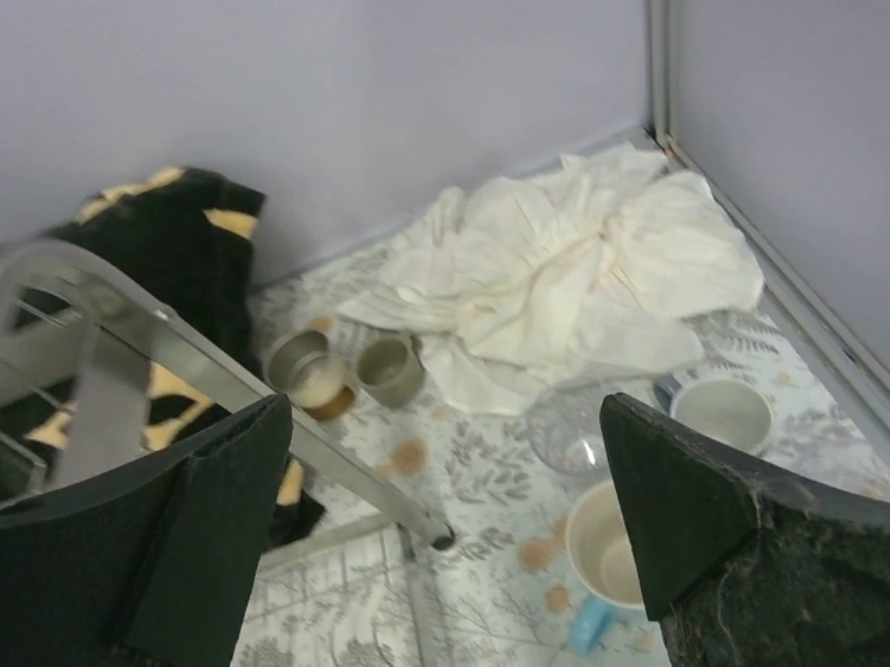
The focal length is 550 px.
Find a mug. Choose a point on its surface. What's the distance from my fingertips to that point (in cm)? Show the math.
Where the fingertips would meet: pixel (447, 408), depth ≈ 14.9 cm
Mug: pixel (598, 545), depth ≈ 40.5 cm
Ahead = object depth - fingertip depth = 40.5 - 14.9 = 25.6 cm
Right of the fingertips ≈ 11.2 cm
Down from the fingertips ≈ 13.5 cm
Total distance = √(ahead² + right² + down²) = √(25.6² + 11.2² + 13.5²) = 31.0 cm
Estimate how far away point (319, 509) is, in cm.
54.6
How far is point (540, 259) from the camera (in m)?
0.551
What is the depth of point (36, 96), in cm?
56.1
